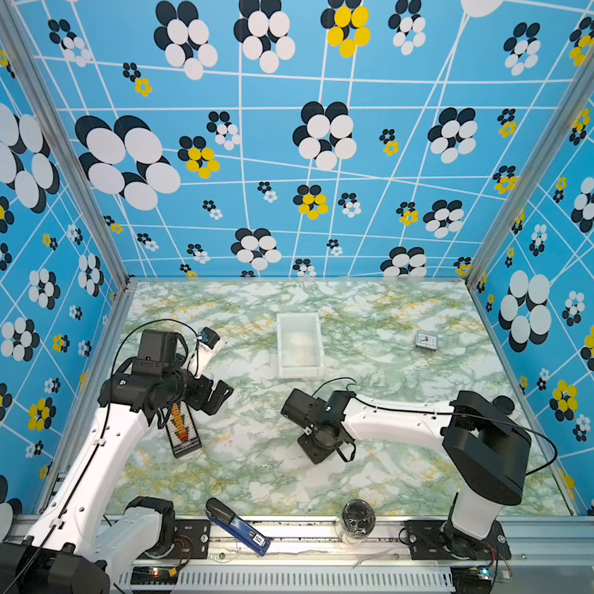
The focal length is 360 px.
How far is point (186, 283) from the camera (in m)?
1.225
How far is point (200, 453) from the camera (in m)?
0.869
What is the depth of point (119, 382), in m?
0.539
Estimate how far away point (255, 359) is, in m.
1.034
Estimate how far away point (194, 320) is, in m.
1.125
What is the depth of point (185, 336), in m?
1.082
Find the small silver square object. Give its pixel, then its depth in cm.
(426, 340), 104.2 cm
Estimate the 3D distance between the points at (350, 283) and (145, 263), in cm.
69.1
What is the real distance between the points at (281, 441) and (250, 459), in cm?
8.6
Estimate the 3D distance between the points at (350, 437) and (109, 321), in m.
0.887
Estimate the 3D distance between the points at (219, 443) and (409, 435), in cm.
50.1
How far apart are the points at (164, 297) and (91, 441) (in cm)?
75.2
